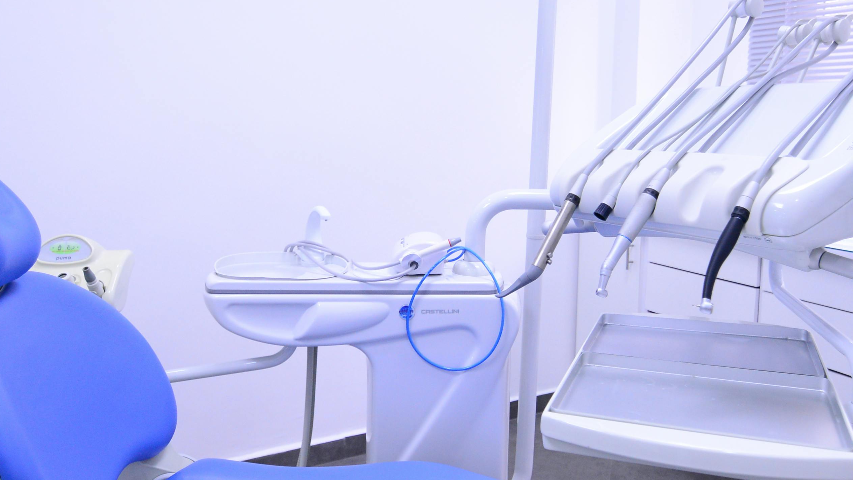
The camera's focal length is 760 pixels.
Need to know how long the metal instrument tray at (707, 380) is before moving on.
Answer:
35.3cm.
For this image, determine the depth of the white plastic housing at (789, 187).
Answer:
90.1cm.
